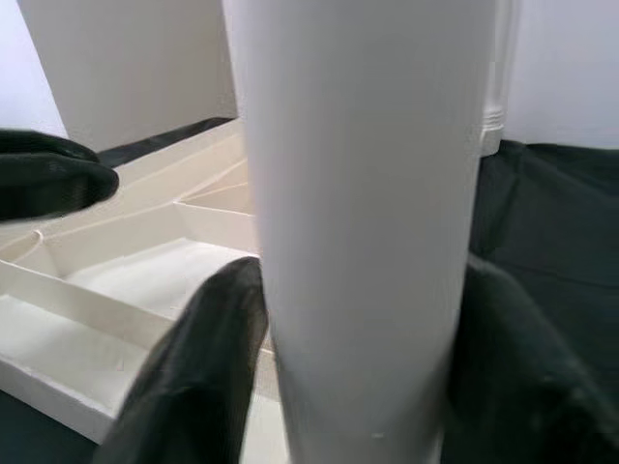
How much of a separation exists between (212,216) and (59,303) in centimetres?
12.4

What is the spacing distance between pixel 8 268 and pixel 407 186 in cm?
30.7

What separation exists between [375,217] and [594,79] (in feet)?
1.666

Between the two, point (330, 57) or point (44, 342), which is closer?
point (330, 57)

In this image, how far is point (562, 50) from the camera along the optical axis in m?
0.434

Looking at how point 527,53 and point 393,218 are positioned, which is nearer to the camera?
point 393,218

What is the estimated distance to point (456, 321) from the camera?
0.221ft

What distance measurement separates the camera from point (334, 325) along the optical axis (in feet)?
0.201

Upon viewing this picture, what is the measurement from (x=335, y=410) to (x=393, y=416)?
1.0cm

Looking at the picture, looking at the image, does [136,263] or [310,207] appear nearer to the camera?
[310,207]

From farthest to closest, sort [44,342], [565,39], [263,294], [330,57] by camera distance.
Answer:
[565,39] → [44,342] → [263,294] → [330,57]

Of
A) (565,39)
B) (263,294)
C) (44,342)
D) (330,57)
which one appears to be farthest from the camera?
(565,39)

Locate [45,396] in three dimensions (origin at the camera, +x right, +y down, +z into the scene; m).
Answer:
(-0.119, 0.077, 0.176)

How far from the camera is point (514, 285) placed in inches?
2.76

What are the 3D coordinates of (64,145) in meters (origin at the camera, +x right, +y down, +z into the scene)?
(-0.117, -0.039, 0.186)

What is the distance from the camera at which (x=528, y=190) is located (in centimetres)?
38.9

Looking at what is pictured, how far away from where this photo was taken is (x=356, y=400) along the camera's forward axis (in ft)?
0.217

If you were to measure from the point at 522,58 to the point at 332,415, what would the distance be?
0.516 metres

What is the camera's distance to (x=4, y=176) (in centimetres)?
15.0

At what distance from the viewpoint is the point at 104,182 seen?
17.9cm

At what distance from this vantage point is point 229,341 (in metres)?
0.064

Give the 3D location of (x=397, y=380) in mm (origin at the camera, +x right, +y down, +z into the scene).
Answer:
(15, 25, 64)
